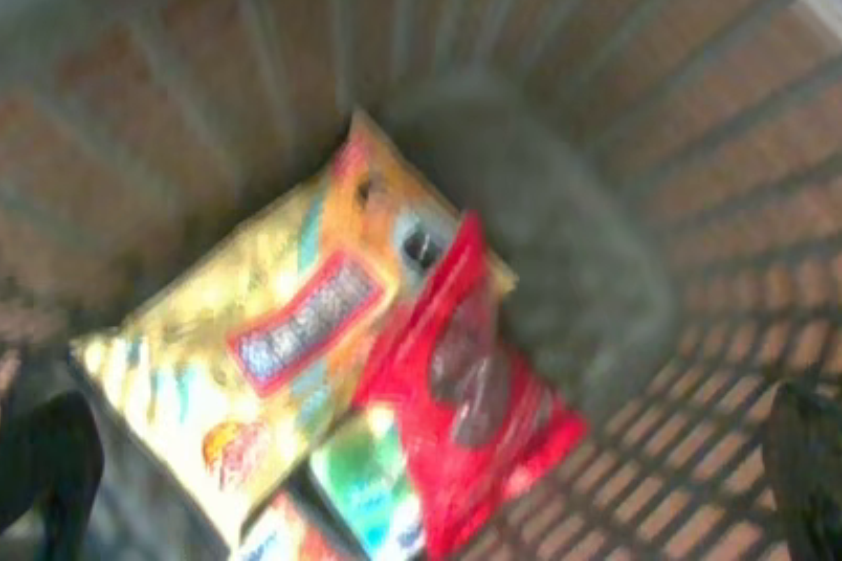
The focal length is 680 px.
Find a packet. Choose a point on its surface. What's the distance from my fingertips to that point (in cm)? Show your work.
Where the fingertips would meet: at (430, 425), depth ≈ 9.5 cm
Packet: at (359, 463), depth ≈ 35.8 cm
Ahead = object depth - fingertip depth = 35.8 - 9.5 = 26.3 cm
Right of the fingertips ≈ -4.0 cm
Down from the fingertips ≈ 11.3 cm
Straight-line distance = √(ahead² + right² + down²) = √(26.3² + (-4.0)² + 11.3²) = 28.9 cm
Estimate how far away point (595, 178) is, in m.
0.431
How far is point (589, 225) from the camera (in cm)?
43.0
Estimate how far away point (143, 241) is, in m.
0.339
